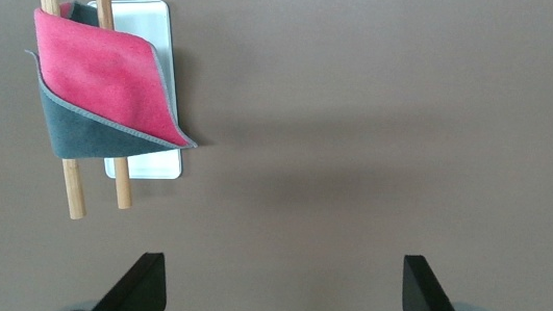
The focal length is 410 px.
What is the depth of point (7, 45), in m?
0.54
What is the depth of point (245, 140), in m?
0.55
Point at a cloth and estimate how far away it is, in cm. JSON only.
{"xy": [103, 87], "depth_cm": 42.3}
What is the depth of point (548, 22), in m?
0.50
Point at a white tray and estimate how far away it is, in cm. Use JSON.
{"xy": [143, 18], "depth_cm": 51.8}
